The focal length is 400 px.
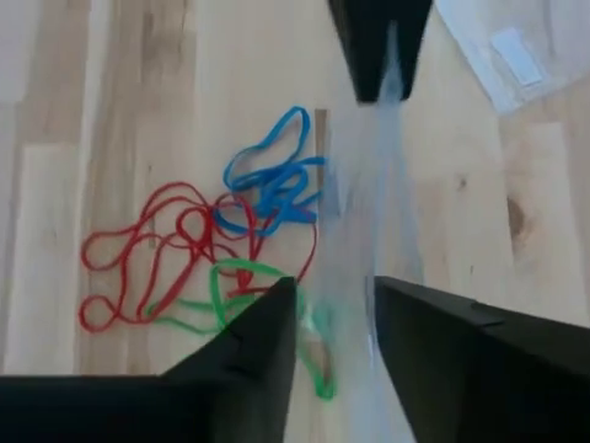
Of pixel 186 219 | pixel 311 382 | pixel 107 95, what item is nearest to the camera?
pixel 311 382

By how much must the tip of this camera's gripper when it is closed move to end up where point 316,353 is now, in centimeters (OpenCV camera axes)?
(0.4, 6.9, 15.5)

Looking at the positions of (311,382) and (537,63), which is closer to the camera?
(311,382)

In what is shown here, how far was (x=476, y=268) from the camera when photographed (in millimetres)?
268

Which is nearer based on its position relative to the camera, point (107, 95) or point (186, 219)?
point (186, 219)

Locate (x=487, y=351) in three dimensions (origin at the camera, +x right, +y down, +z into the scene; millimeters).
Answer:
(30, 20, 61)

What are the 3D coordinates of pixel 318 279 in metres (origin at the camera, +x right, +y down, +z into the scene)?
(0.016, 0.040, 0.272)

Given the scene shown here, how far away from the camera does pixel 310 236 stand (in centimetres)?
27.7

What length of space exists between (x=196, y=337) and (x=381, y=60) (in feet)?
0.77

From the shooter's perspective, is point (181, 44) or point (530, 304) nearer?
point (530, 304)

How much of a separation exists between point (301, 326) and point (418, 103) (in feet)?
0.59

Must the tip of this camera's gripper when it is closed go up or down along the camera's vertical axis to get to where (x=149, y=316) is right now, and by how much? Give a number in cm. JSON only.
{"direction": "down", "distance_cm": 4.6}

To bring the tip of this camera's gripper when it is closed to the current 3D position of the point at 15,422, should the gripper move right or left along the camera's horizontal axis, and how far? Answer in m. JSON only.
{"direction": "left", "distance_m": 0.037}

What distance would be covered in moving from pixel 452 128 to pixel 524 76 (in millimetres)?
66

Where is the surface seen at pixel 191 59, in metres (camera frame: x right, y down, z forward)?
(-0.080, -0.124, 0.305)

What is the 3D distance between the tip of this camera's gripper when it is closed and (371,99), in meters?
0.05

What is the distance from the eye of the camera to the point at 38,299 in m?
0.28

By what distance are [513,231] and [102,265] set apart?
287 millimetres

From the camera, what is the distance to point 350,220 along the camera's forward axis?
0.912 ft

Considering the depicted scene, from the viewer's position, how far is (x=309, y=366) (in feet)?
0.86

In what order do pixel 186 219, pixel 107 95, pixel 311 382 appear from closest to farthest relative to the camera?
pixel 311 382 < pixel 186 219 < pixel 107 95

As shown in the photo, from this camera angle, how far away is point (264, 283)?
273 millimetres

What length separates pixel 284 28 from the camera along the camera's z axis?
0.31 meters

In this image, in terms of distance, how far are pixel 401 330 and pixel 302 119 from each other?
0.745ft

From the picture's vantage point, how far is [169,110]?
0.30 meters

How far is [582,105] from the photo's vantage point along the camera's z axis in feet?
0.93

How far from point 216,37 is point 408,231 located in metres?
0.21
